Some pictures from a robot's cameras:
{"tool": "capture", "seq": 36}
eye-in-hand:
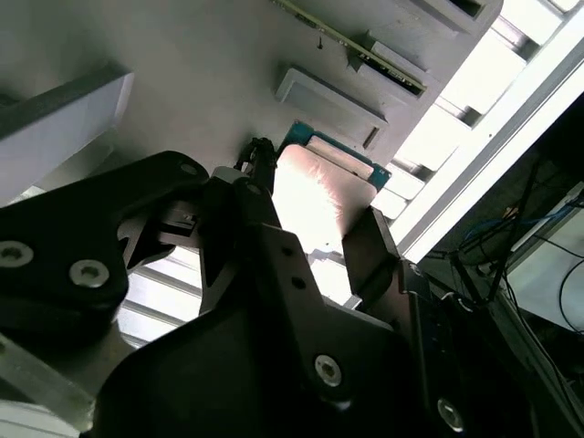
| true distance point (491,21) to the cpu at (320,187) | 11 cm |
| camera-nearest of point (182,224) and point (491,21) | point (182,224) |
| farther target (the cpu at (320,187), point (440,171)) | point (440,171) |
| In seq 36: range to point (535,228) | 96 cm |
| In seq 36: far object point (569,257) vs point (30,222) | point (569,257) |
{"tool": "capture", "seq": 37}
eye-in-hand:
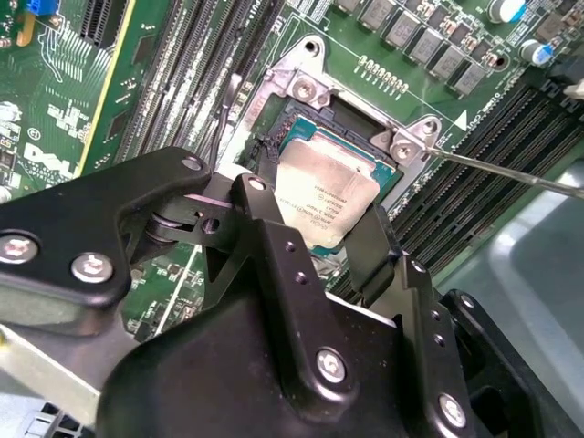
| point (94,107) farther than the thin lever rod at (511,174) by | 4 cm |
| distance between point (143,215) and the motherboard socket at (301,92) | 8 cm |
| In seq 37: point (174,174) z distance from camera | 10 cm |
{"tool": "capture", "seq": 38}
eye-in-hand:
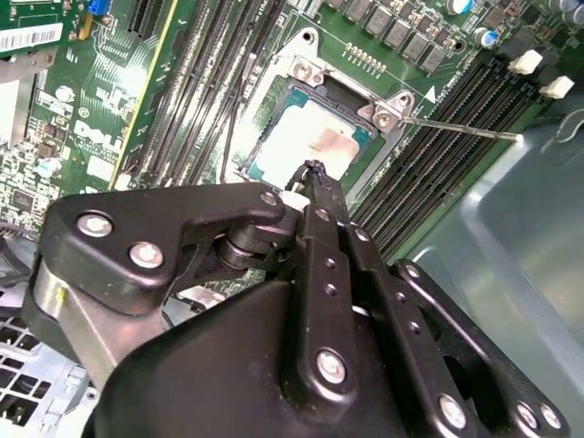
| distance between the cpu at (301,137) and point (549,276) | 12 cm |
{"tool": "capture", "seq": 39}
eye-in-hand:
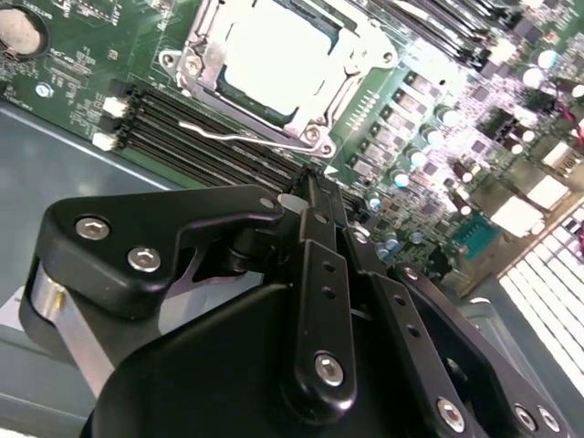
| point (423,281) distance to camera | 12 cm |
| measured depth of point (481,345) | 10 cm |
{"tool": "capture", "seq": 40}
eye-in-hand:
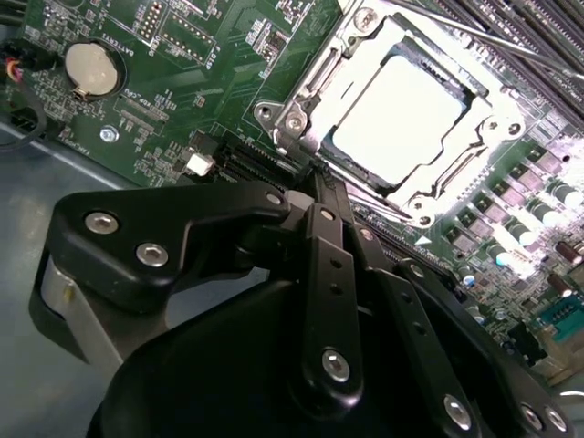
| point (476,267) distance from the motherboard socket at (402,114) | 10 cm |
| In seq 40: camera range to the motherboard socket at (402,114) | 15 cm |
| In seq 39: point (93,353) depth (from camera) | 7 cm |
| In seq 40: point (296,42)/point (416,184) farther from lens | point (416,184) |
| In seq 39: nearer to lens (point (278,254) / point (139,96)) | point (278,254) |
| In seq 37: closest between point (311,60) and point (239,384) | point (239,384) |
